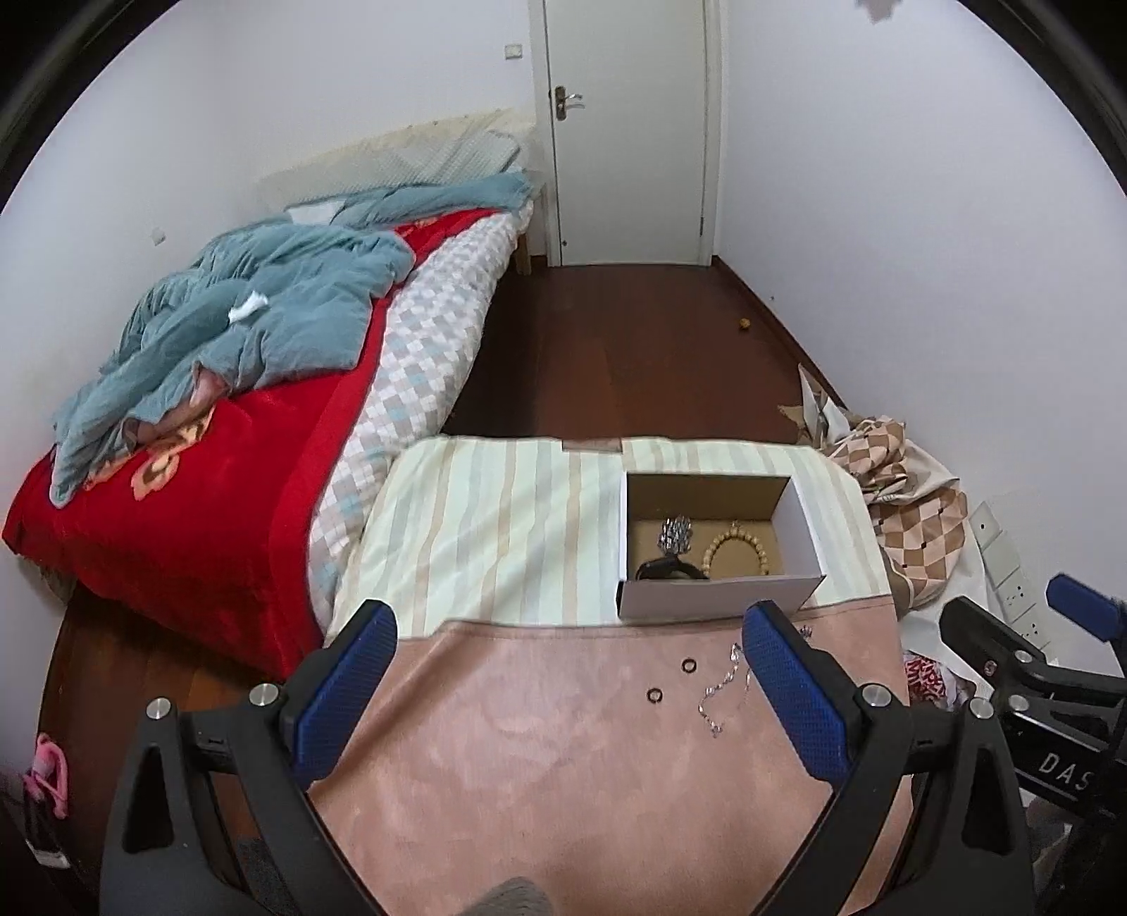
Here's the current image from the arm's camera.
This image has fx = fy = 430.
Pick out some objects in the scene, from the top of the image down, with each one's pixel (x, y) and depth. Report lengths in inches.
- open cardboard box: [768, 507], 16.9 in
- brown checkered bag: [918, 511], 26.2 in
- bed: [234, 528], 15.6 in
- silver jewelry: [675, 537], 17.0 in
- black bracelet: [670, 566], 15.3 in

